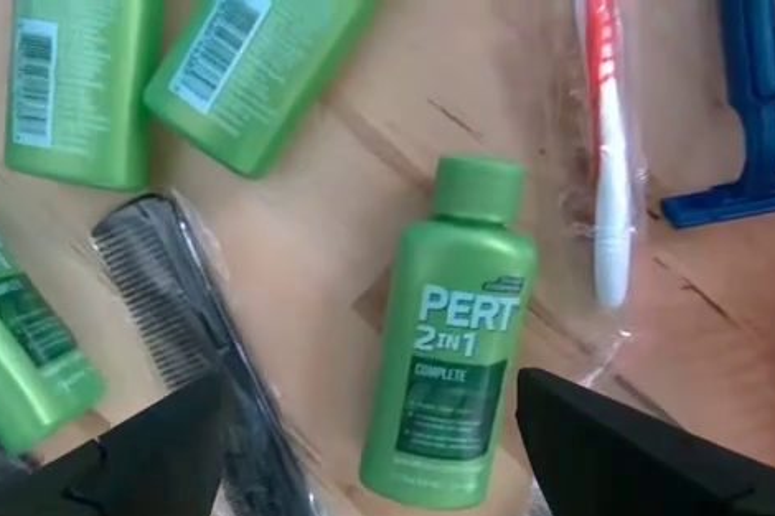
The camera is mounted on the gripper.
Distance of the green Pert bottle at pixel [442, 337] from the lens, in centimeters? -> approximately 14.1 cm
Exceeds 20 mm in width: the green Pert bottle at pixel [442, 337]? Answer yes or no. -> yes
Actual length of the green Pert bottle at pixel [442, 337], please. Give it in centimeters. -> approximately 9.7 cm
